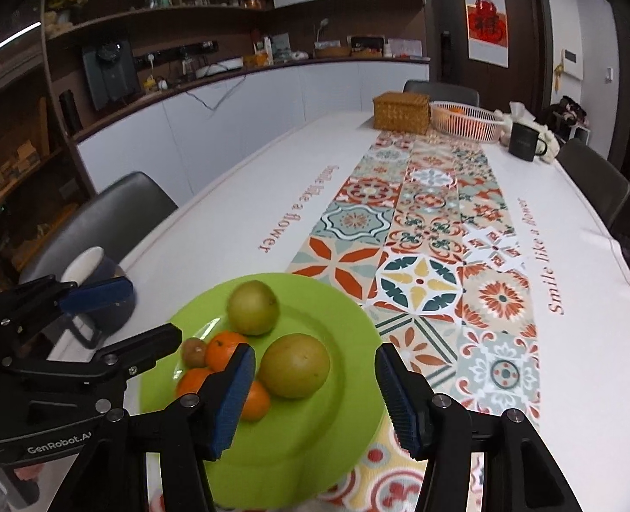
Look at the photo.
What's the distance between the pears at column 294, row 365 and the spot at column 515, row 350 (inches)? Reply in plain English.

8.2 inches

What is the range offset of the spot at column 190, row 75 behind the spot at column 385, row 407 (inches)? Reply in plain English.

About 37.8 inches further away.

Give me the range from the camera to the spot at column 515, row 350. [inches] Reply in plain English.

7.6 inches or so.

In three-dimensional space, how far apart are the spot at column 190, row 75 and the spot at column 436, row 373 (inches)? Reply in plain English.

Around 65.0 inches, point to point.

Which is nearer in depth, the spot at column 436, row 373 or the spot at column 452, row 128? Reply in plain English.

The spot at column 436, row 373 is closer to the camera.

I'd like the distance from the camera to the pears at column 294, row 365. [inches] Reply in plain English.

The depth is 6.7 inches.

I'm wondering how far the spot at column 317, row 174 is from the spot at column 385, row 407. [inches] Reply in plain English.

Estimated: 17.0 inches.

